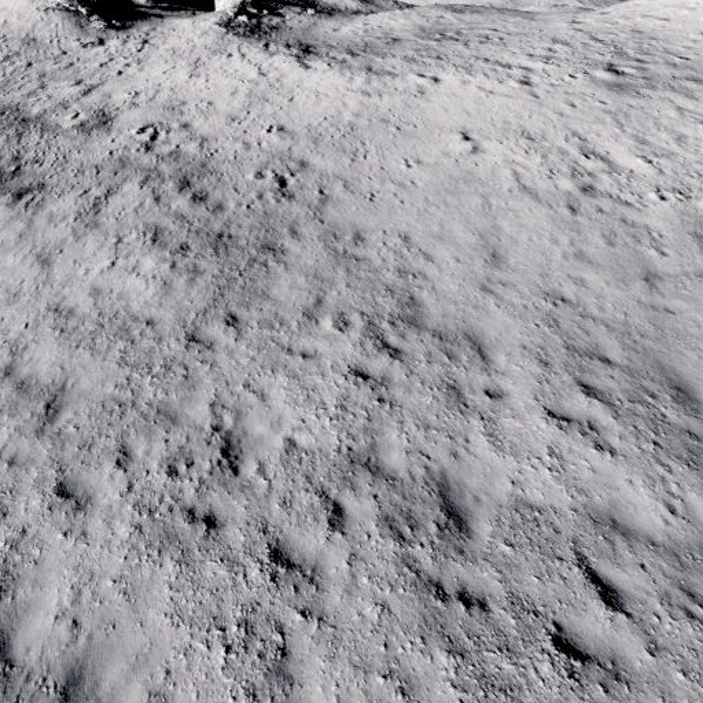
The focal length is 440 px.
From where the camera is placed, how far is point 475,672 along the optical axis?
546 centimetres

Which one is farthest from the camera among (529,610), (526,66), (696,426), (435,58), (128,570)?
(435,58)

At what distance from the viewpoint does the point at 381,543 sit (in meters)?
6.78

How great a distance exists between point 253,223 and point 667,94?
2039cm

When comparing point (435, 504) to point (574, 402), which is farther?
point (574, 402)

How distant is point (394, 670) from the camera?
5505mm

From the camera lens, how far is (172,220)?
1449 centimetres

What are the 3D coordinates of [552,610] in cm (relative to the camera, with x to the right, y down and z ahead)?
(280, 360, 597)

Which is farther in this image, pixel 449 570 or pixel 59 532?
pixel 59 532

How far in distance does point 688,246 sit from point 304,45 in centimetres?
2967

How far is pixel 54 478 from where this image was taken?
782cm

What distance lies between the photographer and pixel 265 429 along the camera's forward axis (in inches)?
337

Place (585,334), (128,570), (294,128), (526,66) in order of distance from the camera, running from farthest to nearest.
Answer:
(526,66) → (294,128) → (585,334) → (128,570)

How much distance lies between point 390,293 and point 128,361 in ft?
21.5

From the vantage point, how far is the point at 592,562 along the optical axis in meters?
6.47

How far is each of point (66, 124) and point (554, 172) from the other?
21.7 metres

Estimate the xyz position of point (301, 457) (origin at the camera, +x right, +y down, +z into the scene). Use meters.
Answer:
(-0.92, 1.97, 8.04)

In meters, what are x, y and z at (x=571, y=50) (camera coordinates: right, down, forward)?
(12.84, -17.52, 25.96)

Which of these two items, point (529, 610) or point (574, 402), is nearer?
point (529, 610)

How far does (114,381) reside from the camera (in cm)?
959

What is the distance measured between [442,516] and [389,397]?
2.69 metres

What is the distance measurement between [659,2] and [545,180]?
26.3 meters

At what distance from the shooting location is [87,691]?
5.45 m
